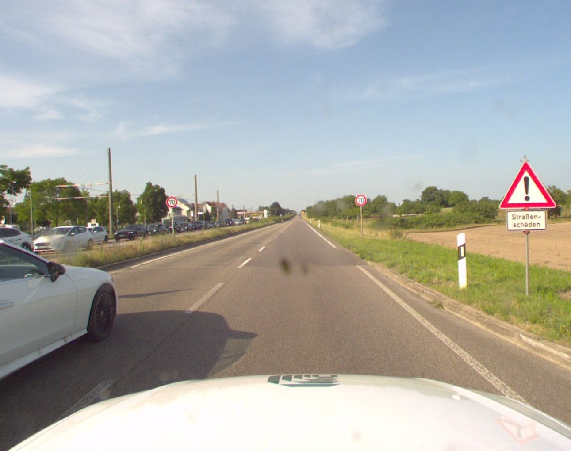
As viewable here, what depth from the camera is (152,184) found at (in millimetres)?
63492

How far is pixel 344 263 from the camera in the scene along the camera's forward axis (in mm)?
13860

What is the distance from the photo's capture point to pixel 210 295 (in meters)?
8.60

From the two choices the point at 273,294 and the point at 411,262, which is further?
the point at 411,262

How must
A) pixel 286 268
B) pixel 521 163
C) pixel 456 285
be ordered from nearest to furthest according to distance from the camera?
pixel 521 163, pixel 456 285, pixel 286 268

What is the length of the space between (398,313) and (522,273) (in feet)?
16.8

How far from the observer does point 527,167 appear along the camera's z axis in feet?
21.8

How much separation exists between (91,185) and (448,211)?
182 ft

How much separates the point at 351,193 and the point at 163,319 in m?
17.2

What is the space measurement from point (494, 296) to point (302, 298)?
3.34 metres

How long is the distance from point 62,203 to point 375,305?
234ft

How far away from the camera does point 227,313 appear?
7.10m

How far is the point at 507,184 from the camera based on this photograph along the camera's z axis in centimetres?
696

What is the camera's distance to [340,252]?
1832 centimetres

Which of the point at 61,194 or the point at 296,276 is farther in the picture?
the point at 61,194

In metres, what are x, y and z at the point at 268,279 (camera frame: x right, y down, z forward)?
(-0.42, 1.32, 10.80)

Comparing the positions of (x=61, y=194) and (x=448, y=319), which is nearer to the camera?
(x=448, y=319)

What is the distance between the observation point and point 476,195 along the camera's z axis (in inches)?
271

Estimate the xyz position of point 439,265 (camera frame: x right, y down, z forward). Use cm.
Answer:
(407, 104, 1125)

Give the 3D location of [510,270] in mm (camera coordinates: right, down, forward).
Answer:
(5541, 1102, 10470)

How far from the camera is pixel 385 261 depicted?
40.1ft

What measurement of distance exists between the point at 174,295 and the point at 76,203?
68471mm

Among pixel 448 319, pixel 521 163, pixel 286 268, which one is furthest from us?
pixel 286 268
